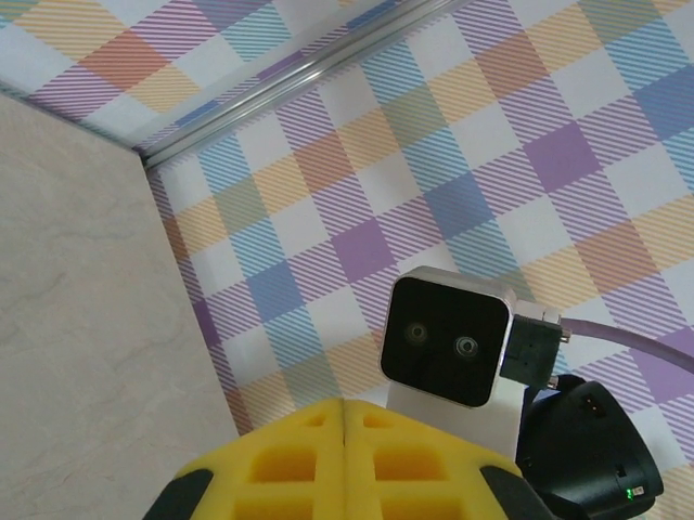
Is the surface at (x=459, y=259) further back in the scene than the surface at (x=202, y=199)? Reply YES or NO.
NO
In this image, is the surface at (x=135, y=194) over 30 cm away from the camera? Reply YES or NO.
YES
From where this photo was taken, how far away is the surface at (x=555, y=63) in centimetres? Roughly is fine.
69 cm
